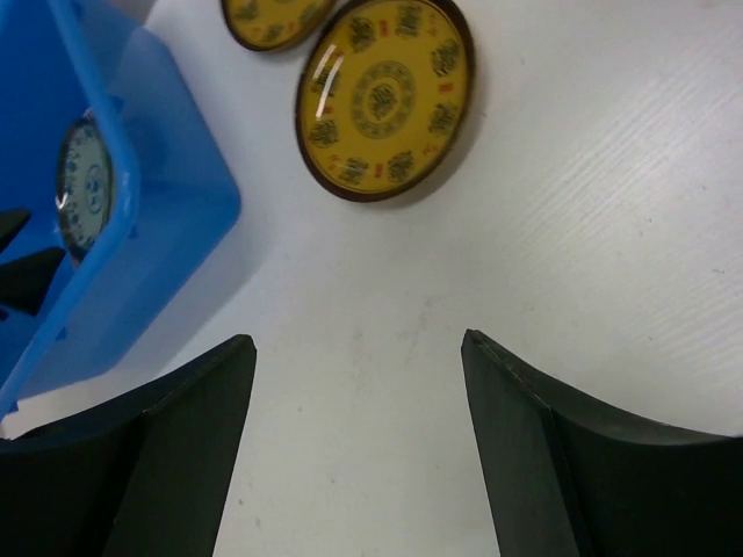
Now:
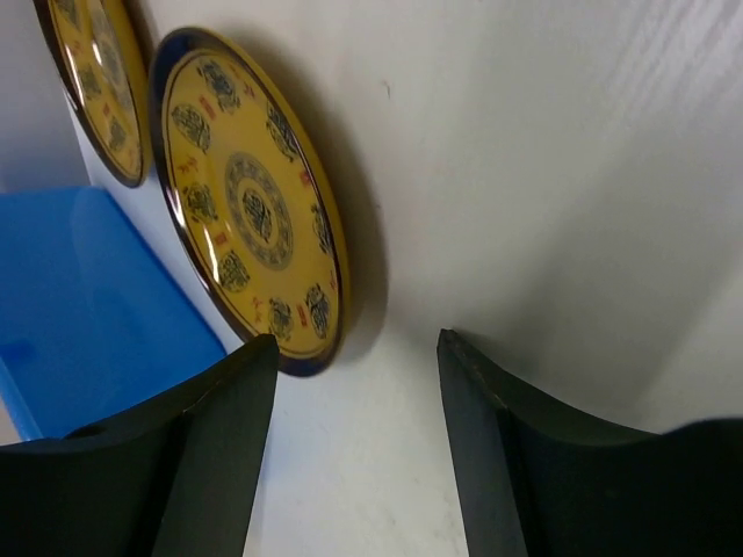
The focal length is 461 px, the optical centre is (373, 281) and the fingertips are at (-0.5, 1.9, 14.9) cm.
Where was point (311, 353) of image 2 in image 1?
[378, 190]
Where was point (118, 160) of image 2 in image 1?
[239, 29]
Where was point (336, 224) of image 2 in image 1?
[455, 118]
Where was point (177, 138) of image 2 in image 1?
[341, 34]
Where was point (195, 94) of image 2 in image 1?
[381, 18]
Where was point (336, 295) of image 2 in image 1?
[424, 159]
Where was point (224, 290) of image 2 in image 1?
[310, 143]
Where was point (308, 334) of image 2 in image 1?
[379, 181]
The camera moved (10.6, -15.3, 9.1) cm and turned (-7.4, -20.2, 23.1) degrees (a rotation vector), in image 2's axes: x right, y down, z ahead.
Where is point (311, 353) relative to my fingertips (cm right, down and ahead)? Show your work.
Same point in image 1: (378, 190)
Lens distortion: small
Without the rotation = (378, 190) rotated by (7.4, 20.2, -23.1) degrees = (493, 92)
Parallax in y = 92 - 353 = -261 px
Pixels from centre = 92 - 281 = -189 px
Depth = (focal length * move down - pixels from centre * move ahead) / parallax = (461 * (-15.3) - (-189) * 9.1) / (-261) = (-7053.3 - (-1719.9)) / (-261) = -5333.4 / (-261) = 20.4 cm
Right of the camera = (x - centre x) * depth / focal length = (311 - 373) * 20.4 / 461 = -2.7 cm
Down from the camera = (y - centre y) * depth / focal length = (353 - 281) * 20.4 / 461 = 3.2 cm
From the fingertips = (right, down, depth) - fingertips = (-2.7, 3.2, 20.4) - (-0.5, 1.9, 14.9) = (-2.2, 1.3, 5.5) cm
Is that point where the fingertips would close? no
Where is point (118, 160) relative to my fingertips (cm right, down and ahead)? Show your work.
Same point in image 1: (239, 29)
Lens distortion: small
Without the rotation = (239, 29) rotated by (7.4, 20.2, -23.1) degrees = (299, 13)
Parallax in x = 299 - 118 = 181 px
Pixels from centre = 299 - 373 = -74 px
Depth = (focal length * move right - pixels from centre * move ahead) / parallax = (461 * 10.6 - (-74) * 9.1) / 181 = (4886.6 - (-673.4)) / 181 = 5560 / 181 = 30.7 cm
Right of the camera: about -17.2 cm
Down from the camera: about -8.2 cm
From the fingertips = (right, down, depth) - fingertips = (-17.2, -8.2, 30.7) - (-0.5, 1.9, 14.9) = (-16.7, -10.1, 15.8) cm
Is that point where the fingertips would close? no
